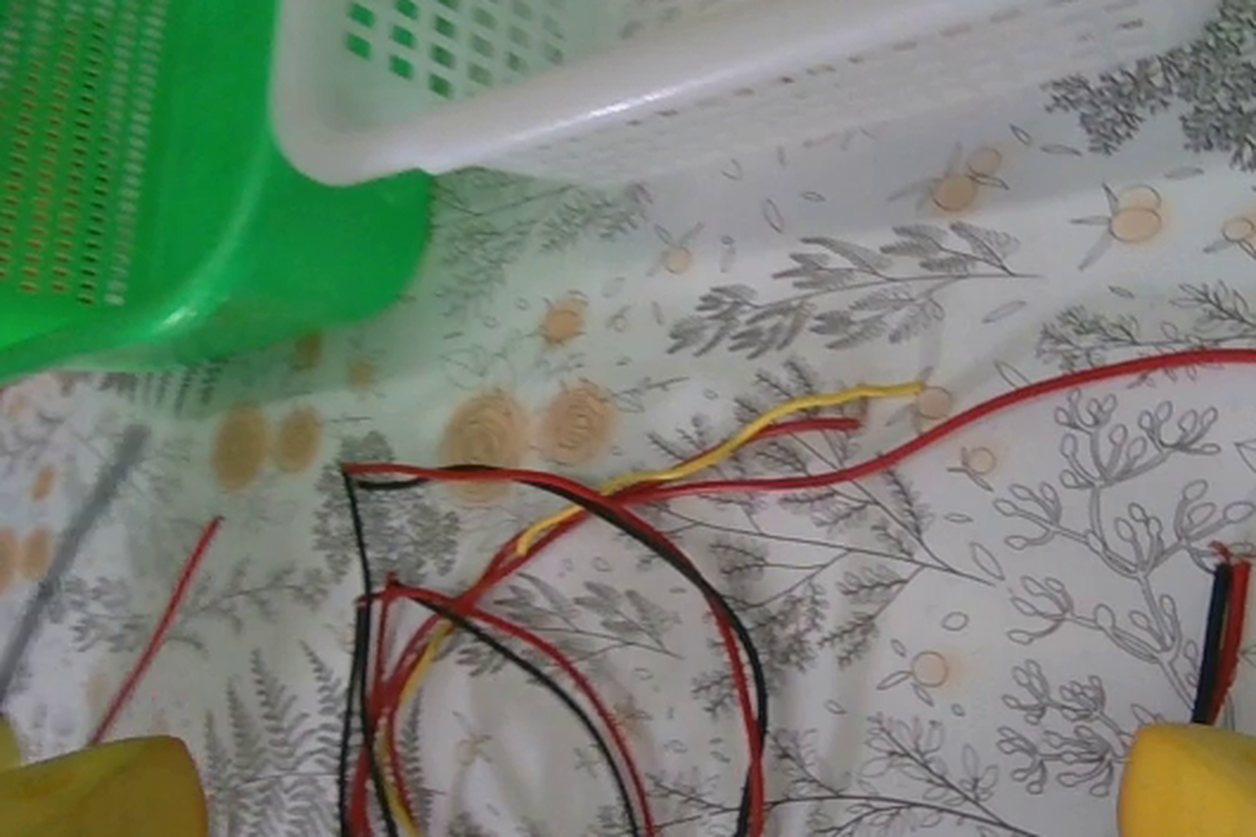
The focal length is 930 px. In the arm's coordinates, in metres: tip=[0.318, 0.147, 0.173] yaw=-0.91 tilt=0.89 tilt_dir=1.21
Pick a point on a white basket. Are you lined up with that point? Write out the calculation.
White basket: at (584, 20)
Where the gripper would land, going straight down: (1017, 723)
Error right in the image ≈ -0.114 m
Error up in the image ≈ 0.242 m
Image right, in the arm's axes = (cos(yaw), sin(yaw)) = (cos(-0.91), sin(-0.91)) = (0.614, -0.790)
Image up, in the arm's axes = (-sin(yaw), cos(yaw)) = (0.790, 0.614)
Move = error right · image right + error up · image up = -0.114 · (0.614, -0.790) + 0.242 · (0.790, 0.614) = (0.121, 0.239) m
Goal = tip + move = (0.318, 0.147) + (0.121, 0.239) = (0.439, 0.386) m
Distance to move = √(0.121² + 0.239²) = 0.268 m
Lined up (within 0.02 m)? 0.268 ≥ 0.02, so no
